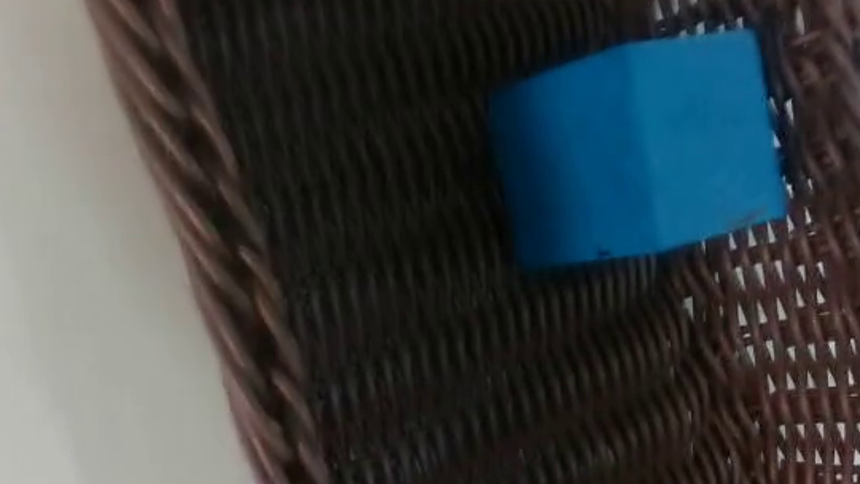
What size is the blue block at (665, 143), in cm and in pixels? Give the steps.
Actual size ≈ 7.9 cm
Endpoints: (500, 179), (786, 117)
Apparent size = √((786 − 500)² + (179 − 117)²) = 293 px
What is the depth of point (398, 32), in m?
0.266
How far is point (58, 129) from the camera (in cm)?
23.7
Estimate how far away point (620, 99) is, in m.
0.228
